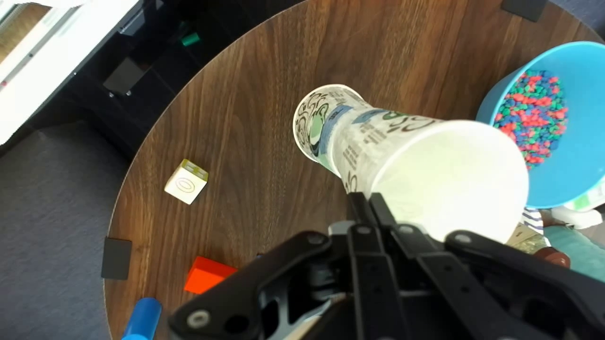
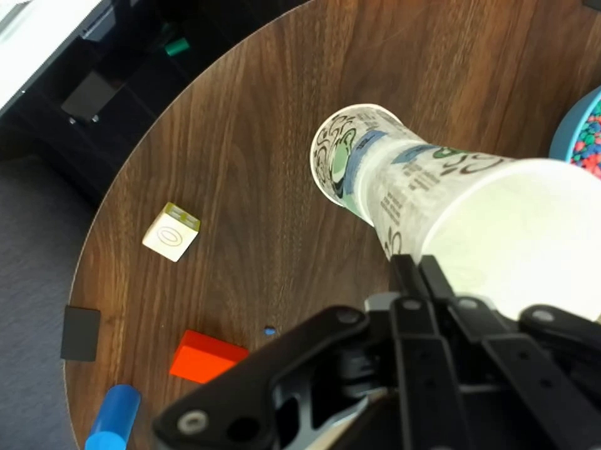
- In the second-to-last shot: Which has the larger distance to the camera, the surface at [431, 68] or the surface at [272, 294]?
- The surface at [431, 68]
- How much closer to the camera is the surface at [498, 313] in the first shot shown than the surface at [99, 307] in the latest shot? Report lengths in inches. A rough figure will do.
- 13 in
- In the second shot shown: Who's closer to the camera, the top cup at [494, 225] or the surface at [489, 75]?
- The top cup at [494, 225]
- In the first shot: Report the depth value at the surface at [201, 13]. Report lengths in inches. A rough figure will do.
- ~50 in
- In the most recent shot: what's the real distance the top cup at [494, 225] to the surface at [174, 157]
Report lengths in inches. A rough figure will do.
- ~10 in
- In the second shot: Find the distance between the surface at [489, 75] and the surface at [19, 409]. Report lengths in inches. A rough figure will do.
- ~50 in
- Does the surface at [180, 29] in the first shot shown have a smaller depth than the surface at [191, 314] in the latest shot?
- No
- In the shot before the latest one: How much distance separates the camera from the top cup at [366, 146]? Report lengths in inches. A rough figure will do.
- ~8 in
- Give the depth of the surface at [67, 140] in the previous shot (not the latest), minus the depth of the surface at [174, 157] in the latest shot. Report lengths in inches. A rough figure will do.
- 26 in
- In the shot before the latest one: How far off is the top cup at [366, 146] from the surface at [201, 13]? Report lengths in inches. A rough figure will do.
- ~50 in
